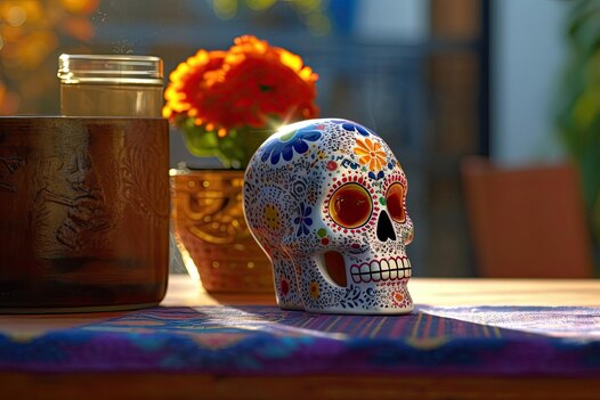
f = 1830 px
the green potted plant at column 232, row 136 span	20 cm.
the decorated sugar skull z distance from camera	122 cm.
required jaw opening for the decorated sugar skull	10 cm.
